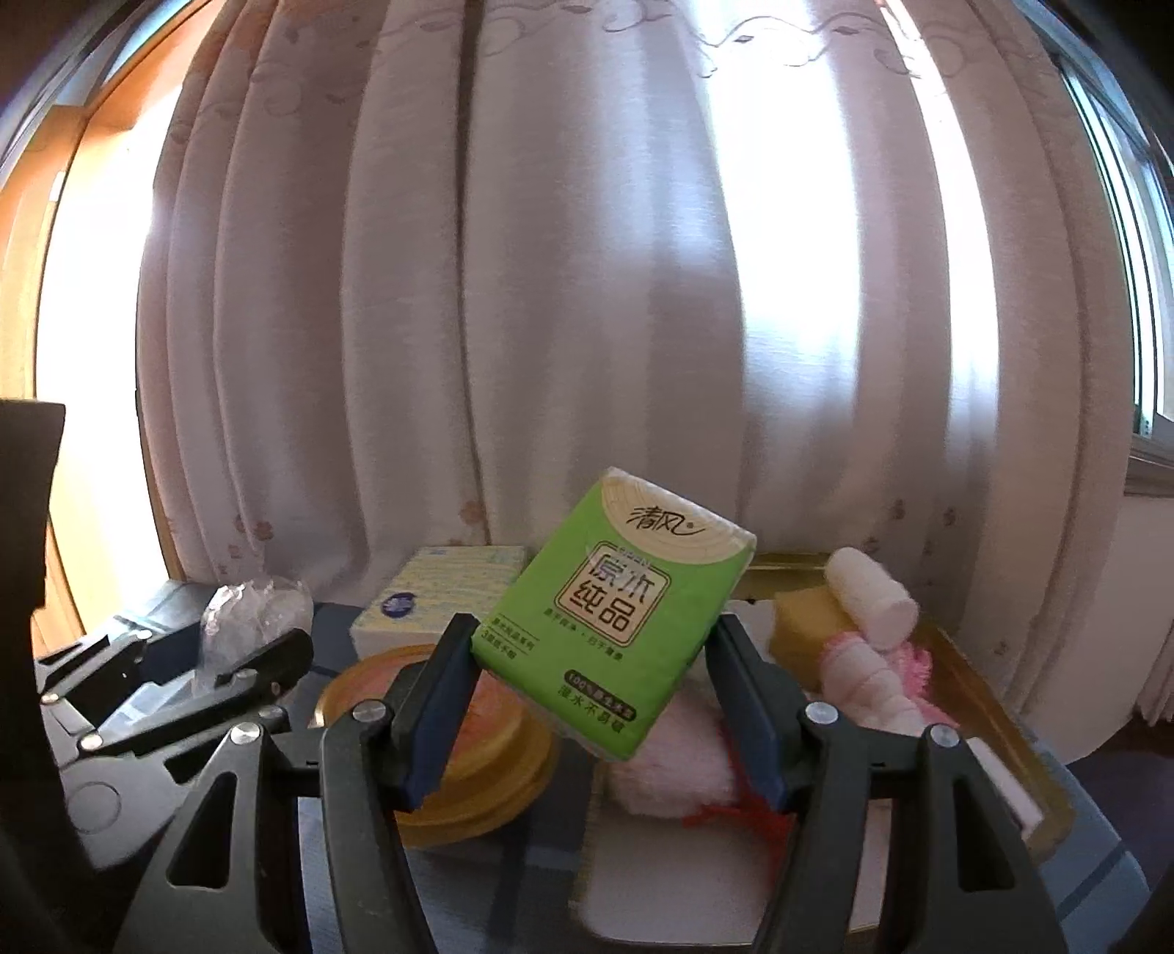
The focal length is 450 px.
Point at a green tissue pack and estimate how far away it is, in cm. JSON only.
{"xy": [605, 621], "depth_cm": 10.1}
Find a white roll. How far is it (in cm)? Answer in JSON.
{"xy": [882, 607], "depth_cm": 20.8}
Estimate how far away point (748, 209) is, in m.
0.251
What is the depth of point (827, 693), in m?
0.210
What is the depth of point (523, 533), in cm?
35.0
